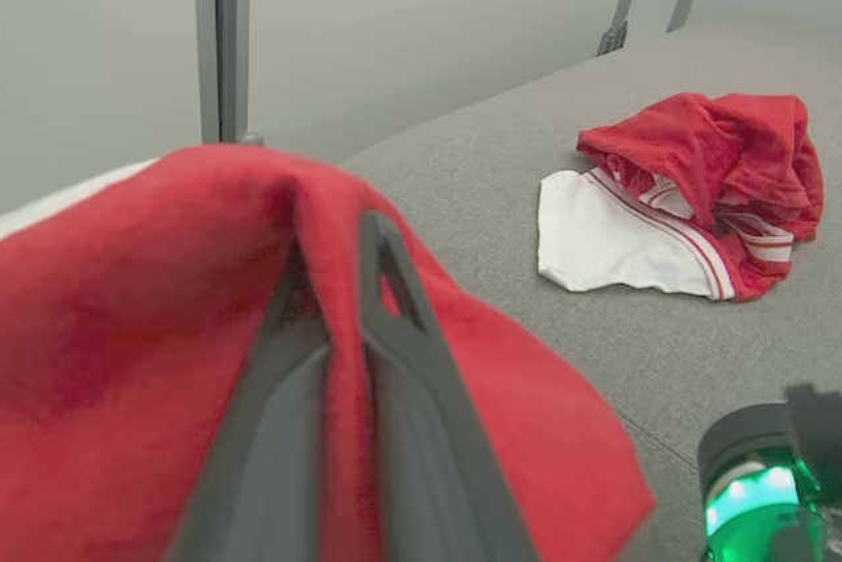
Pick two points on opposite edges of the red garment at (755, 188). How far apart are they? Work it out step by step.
Physical size ≈ 15.3 cm
Edge pixels: (663, 100), (808, 239)
Apparent size = √((808 - 663)² + (239 - 100)²) = 201 px
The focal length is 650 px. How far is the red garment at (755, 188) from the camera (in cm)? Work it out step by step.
Depth = focal length · physical size / apparent size = 650 · 15.3 / 201 = 49.5 cm
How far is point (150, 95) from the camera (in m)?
0.720
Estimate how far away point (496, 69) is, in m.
1.224
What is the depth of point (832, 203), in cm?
56.8
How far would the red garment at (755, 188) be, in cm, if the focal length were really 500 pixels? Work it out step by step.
Depth = focal length · physical size / apparent size = 500 · 15.3 / 201 = 38.1 cm
